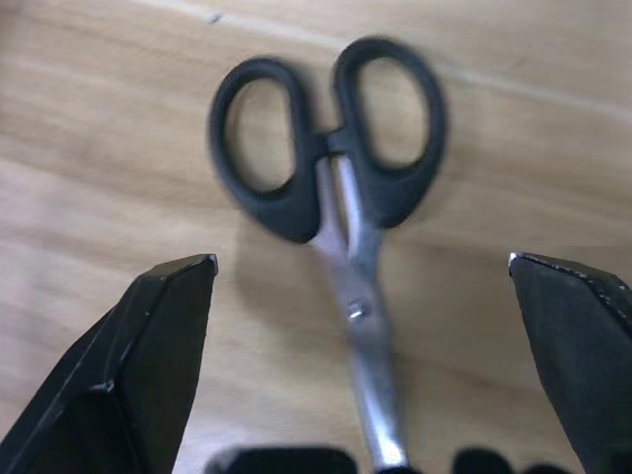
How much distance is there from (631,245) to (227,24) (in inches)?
5.15

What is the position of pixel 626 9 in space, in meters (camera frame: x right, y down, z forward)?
(0.088, -0.065, 0.119)

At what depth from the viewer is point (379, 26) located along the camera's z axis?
12.7 centimetres

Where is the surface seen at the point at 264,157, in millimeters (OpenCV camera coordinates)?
(-15, -23, 126)

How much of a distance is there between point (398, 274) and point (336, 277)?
17 mm

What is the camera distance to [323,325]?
0.392ft

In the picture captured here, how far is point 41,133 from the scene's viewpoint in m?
0.135

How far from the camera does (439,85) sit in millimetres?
117

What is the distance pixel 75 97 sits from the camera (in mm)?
135

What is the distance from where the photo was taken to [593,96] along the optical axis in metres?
0.119

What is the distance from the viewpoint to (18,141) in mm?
135

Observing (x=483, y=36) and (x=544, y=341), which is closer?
(x=544, y=341)

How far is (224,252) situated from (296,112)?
0.143 ft

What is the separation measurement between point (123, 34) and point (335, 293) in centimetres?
10.2

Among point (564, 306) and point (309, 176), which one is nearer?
point (564, 306)

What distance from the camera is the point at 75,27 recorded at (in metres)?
0.137

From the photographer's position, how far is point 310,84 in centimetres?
12.7

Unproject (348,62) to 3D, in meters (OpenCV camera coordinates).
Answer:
(0.009, -0.047, 0.118)

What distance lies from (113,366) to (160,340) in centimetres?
1.1

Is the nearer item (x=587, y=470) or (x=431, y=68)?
(x=587, y=470)

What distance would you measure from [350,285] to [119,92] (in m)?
0.091
